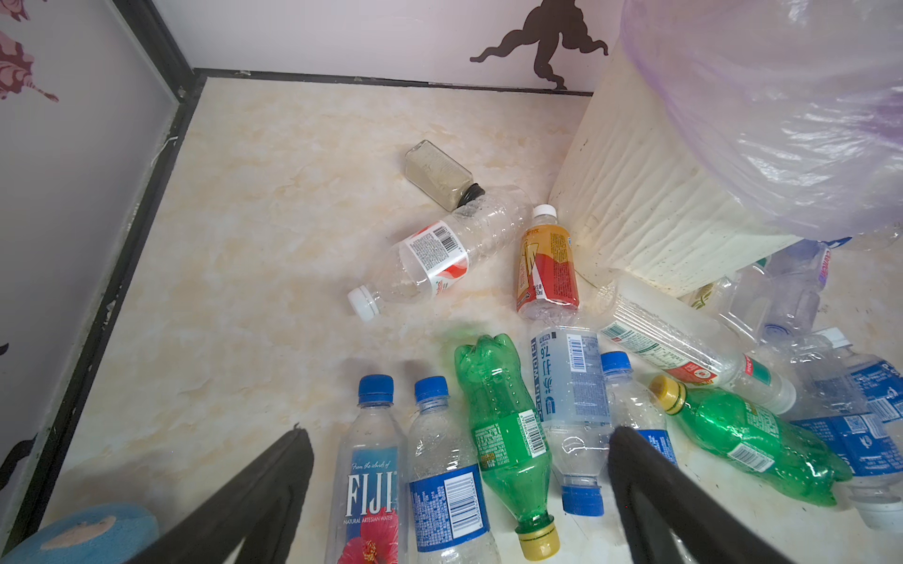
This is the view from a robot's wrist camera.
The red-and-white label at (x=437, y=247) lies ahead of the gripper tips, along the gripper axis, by 22.9 cm.
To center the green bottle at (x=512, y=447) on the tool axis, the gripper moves 4.5 cm right and 13.8 cm down.
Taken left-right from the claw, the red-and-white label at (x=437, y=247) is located 1.8 cm left.
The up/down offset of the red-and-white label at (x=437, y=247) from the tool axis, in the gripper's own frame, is 3.5 cm down.
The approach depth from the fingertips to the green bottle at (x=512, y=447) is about 9.9 cm.
